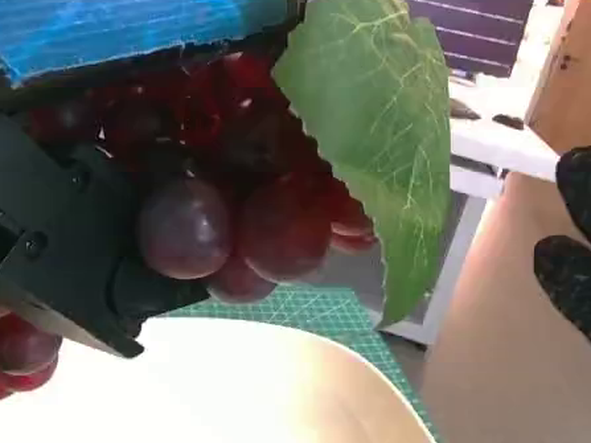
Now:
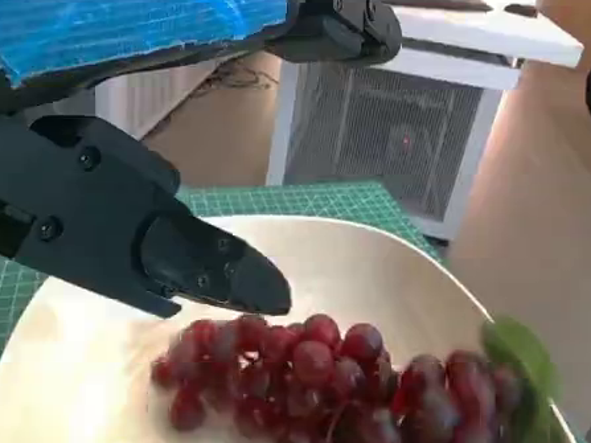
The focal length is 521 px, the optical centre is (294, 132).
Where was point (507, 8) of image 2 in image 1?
[494, 118]
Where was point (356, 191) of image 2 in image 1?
[329, 297]
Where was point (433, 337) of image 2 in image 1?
out of view
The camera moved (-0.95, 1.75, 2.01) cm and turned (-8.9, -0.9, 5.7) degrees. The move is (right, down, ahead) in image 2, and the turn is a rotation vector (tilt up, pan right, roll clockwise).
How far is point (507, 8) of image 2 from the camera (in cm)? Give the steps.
In image 1: (494, 118)
Lens distortion: small
Without the rotation = (494, 118) rotated by (8.9, 0.9, -5.7) degrees = (501, 15)
Parallax in y = 15 − 8 = 7 px, too small to triangulate
Depth ≈ 148.0 cm
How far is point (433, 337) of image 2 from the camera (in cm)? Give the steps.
In image 1: out of view, so can't triangulate
Depth ≈ 29.2 cm
